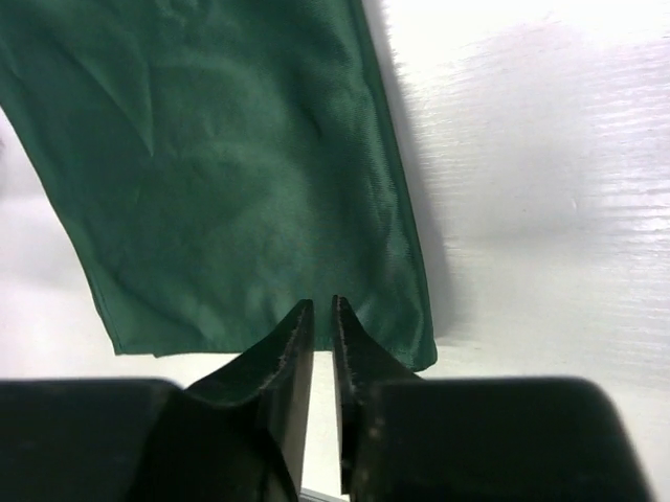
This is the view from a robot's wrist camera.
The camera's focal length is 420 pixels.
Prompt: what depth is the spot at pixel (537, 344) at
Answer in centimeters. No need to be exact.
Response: 18 centimeters

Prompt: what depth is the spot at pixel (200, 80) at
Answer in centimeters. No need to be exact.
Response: 19 centimeters

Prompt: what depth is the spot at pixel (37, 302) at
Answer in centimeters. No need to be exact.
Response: 35 centimeters

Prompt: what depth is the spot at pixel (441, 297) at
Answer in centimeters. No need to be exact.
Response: 19 centimeters

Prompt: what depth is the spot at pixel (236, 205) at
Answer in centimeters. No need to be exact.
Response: 21 centimeters

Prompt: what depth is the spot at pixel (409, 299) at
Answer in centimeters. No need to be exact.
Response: 19 centimeters

